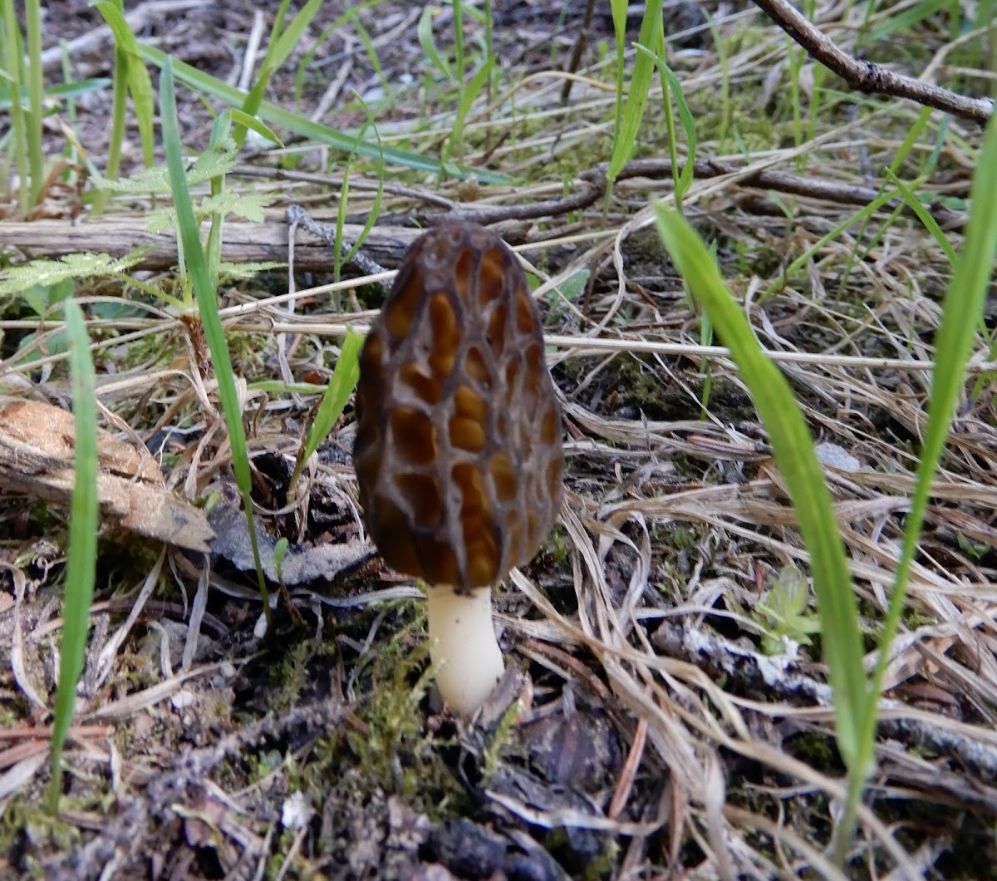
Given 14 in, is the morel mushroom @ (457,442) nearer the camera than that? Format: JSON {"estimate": true}
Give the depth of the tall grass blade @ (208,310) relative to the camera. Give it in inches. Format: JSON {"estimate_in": 8}
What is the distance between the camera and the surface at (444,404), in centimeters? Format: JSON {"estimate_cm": 20}
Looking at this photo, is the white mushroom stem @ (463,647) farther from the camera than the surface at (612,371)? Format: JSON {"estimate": false}
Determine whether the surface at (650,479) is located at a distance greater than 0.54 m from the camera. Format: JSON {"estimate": false}
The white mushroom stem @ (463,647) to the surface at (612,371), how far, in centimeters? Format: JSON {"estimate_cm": 10}
